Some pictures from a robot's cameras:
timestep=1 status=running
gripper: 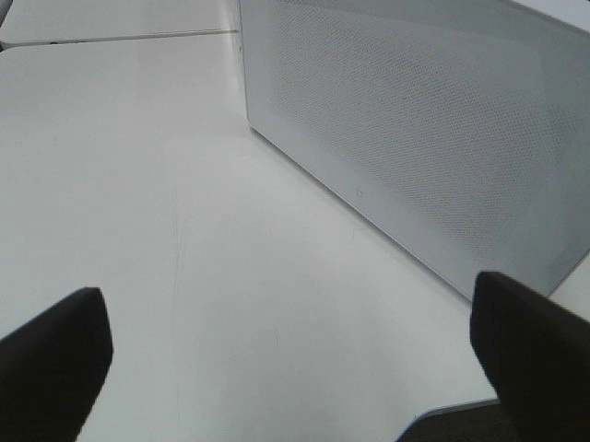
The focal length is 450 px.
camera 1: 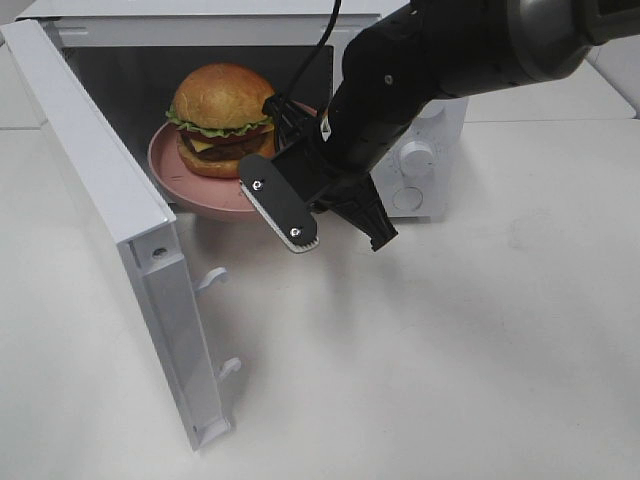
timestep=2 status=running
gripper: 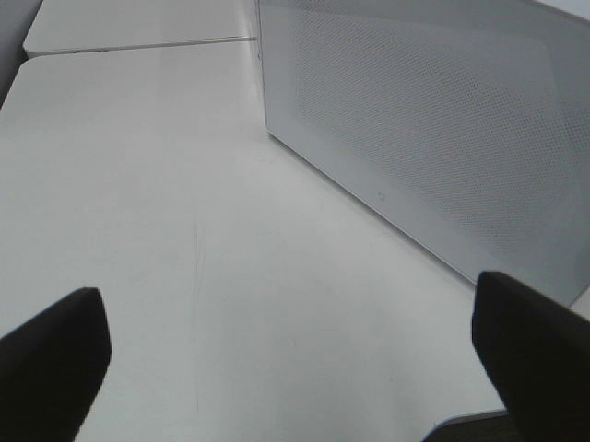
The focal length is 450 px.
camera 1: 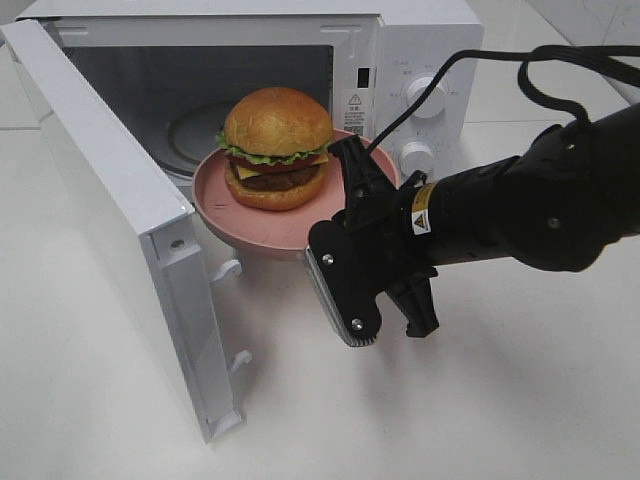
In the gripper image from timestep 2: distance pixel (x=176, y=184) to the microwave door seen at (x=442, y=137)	0.282m.
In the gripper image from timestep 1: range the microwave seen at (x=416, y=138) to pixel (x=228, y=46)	0.415m.
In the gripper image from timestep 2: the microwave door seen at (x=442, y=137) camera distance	0.331m.
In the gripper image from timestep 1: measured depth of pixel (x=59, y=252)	0.435m.
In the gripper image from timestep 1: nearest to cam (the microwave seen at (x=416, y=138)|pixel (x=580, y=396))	Pixel (x=580, y=396).
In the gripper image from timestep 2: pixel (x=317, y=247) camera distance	0.425m.
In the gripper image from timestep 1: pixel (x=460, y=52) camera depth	0.280m.
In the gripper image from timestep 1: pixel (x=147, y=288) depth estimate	0.410m.
